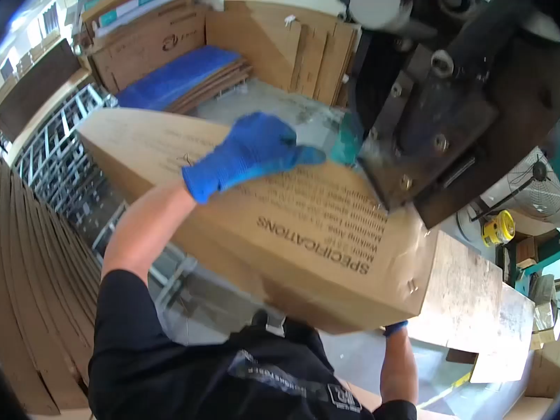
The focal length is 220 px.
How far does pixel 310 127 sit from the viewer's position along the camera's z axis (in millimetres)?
2018

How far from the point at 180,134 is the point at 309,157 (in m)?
0.23

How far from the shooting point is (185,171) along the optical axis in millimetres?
232

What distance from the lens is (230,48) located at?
1.80 metres

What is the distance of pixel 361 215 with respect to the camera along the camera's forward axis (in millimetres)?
243

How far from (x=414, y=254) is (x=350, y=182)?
12.1 centimetres

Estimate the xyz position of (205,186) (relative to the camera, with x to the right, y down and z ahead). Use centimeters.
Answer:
(-8.6, -2.7, 23.9)

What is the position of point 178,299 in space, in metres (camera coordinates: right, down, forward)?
(-0.629, 0.550, 1.140)

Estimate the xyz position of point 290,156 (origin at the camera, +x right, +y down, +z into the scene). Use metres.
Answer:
(0.012, -0.062, 0.247)

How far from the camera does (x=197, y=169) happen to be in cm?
23.5

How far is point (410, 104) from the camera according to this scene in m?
0.14

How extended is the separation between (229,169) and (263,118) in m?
0.07

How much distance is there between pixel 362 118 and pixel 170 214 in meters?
0.26

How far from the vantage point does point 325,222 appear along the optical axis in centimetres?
24.7

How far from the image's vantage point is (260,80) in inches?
82.29

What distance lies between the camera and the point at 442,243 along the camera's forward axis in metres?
1.27
